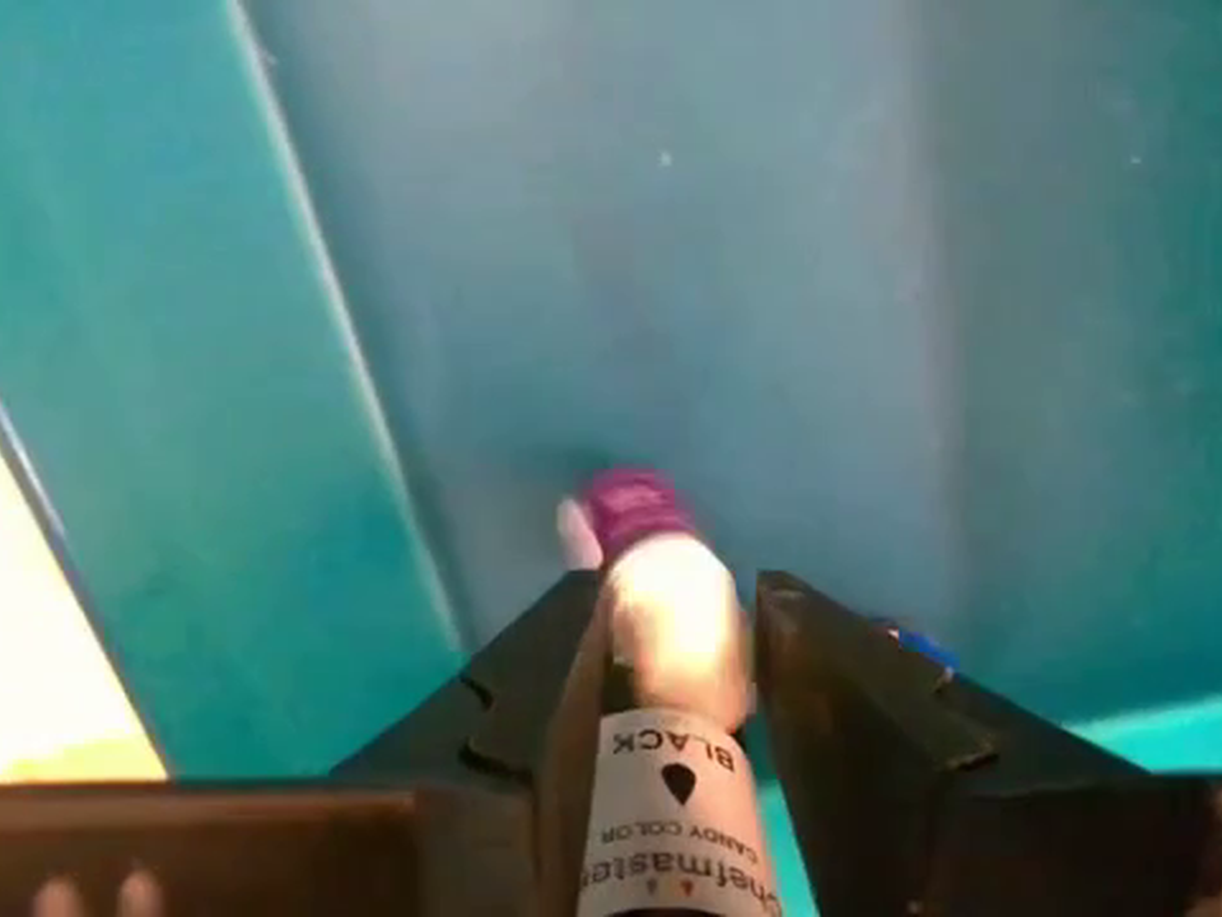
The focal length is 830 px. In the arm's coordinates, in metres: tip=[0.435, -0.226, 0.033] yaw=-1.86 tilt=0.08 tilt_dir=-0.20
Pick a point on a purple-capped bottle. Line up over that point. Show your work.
Purple-capped bottle: pixel (622, 510)
Going straight down, the gripper lands at: (682, 601)
Offset right in the image ≈ -0.009 m
Offset up in the image ≈ 0.008 m
Image right, in the arm's axes = (cos(yaw), sin(yaw)) = (cos(-1.86), sin(-1.86)) = (-0.285, -0.958)
Image up, in the arm's axes = (-sin(yaw), cos(yaw)) = (0.958, -0.285)
Move = offset right × image right + offset up × image up = -0.009 × (-0.285, -0.958) + 0.008 × (0.958, -0.285) = (0.010, 0.006) m
Target = tip + move = (0.435, -0.226) + (0.010, 0.006) = (0.445, -0.220) m
Length of the move = √(0.010² + 0.006²) = 0.012 m
Lined up before moving (within 0.02 m)? 0.012 < 0.02, so yes
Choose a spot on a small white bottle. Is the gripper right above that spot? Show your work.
Small white bottle: pixel (665, 668)
Going straight down, the gripper lands at: (682, 601)
Offset right in the image ≈ -0.003 m
Offset up in the image ≈ -0.005 m
Image right, in the arm's axes = (cos(yaw), sin(yaw)) = (cos(-1.86), sin(-1.86)) = (-0.285, -0.958)
Image up, in the arm's axes = (-sin(yaw), cos(yaw)) = (0.958, -0.285)
Move = offset right × image right + offset up × image up = -0.003 × (-0.285, -0.958) + (-0.005) × (0.958, -0.285) = (-0.004, 0.004) m
Target = tip + move = (0.435, -0.226) + (-0.004, 0.004) = (0.431, -0.222) m
Length of the move = √((-0.004)² + 0.004²) = 0.006 m
Lined up (within 0.02 m)? 0.006 < 0.02, so yes
